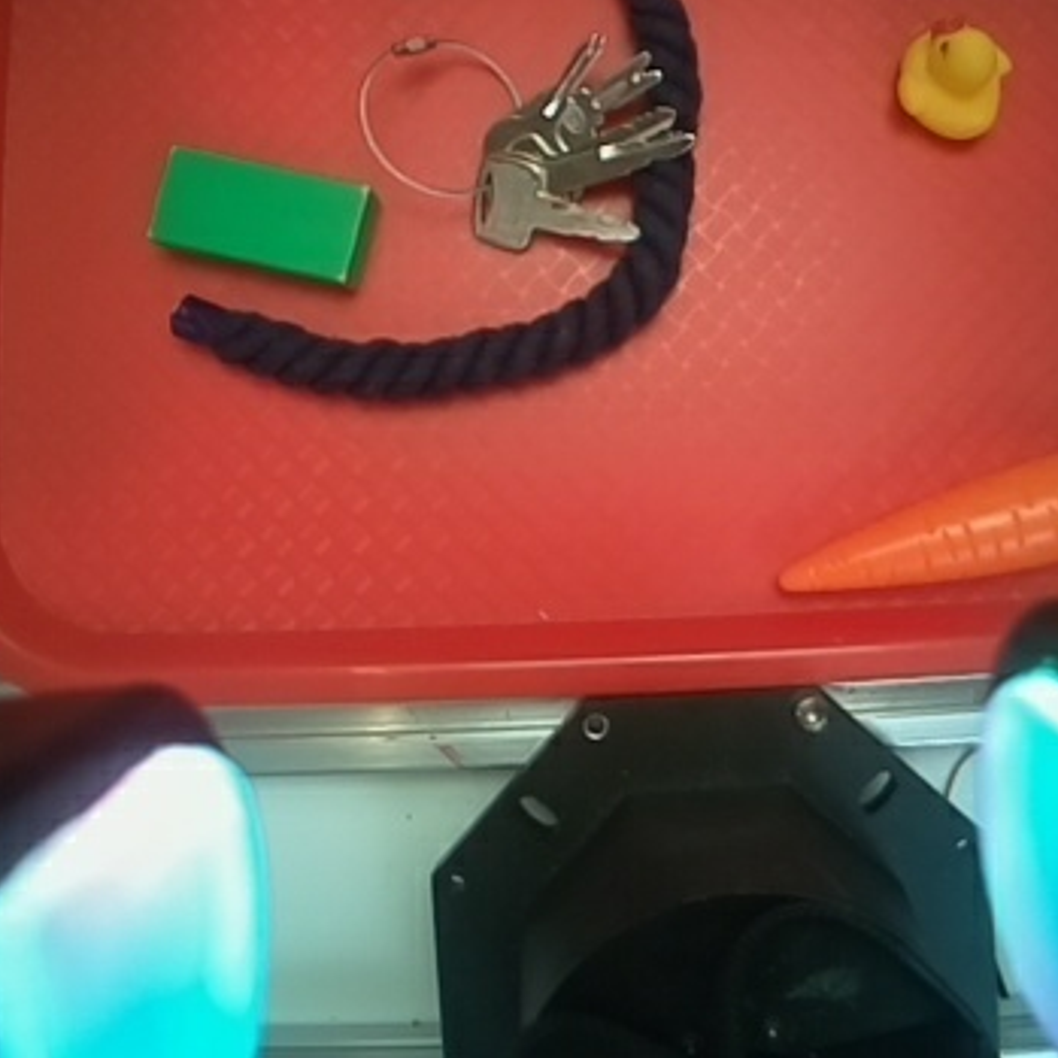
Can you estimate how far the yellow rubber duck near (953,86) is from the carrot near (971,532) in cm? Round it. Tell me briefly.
Close to 13 centimetres.
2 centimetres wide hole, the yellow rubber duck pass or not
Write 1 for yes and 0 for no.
0
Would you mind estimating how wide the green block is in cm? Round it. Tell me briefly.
Approximately 3 centimetres.
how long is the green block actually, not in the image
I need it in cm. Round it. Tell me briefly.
Somewhere around 6 centimetres.
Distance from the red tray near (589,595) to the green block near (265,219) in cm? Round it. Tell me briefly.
They're about 14 centimetres apart.
